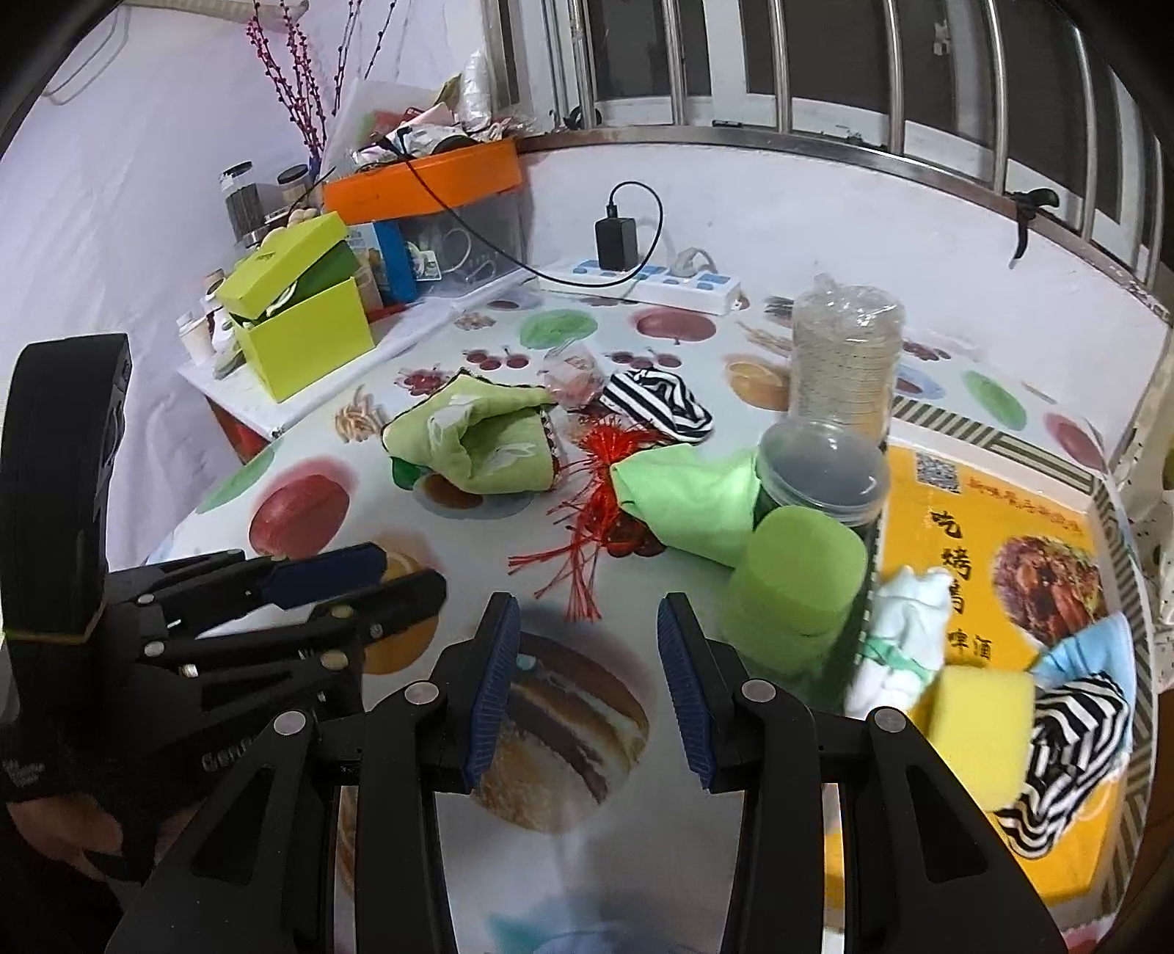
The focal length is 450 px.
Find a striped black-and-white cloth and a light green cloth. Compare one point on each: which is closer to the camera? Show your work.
Striped black-and-white cloth: pixel (650, 395), depth ≈ 28.4 cm
Light green cloth: pixel (698, 505), depth ≈ 21.2 cm
Depths: 21.2 < 28.4
Answer: light green cloth
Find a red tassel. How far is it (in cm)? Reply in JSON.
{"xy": [609, 439], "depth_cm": 28.9}
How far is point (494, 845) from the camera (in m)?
0.14
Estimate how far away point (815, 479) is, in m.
0.18
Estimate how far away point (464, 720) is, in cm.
7.3
